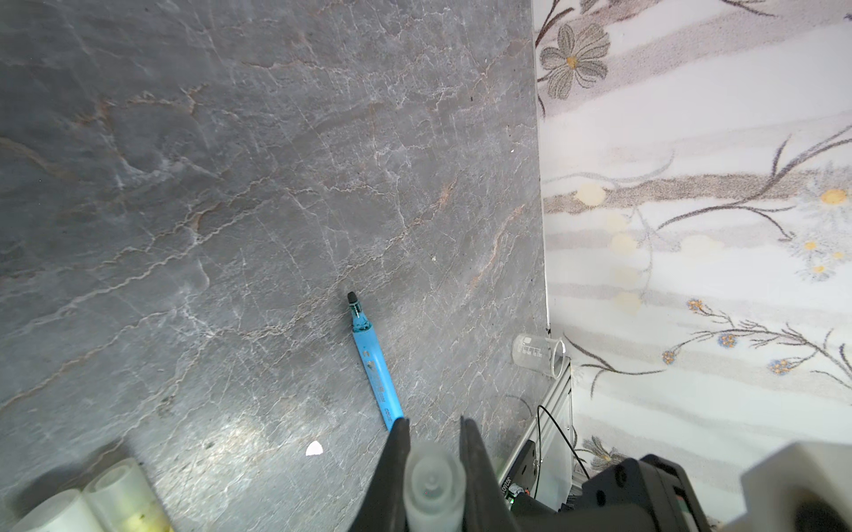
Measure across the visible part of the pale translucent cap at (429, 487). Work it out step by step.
True size ≈ 1.4 cm
Edges: (404, 487), (465, 487)
Size in pixels = 465 - 404 = 61 px
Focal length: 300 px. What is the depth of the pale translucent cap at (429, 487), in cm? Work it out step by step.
Distance = focal length · true size / size in pixels = 300 · 1.4 / 61 = 6.9 cm
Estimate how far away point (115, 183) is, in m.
0.12
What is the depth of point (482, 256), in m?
0.34
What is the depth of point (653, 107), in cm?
43.5
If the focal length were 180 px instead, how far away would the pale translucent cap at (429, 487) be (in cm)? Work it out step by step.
Distance = focal length · true size / size in pixels = 180 · 1.4 / 61 = 4.1 cm
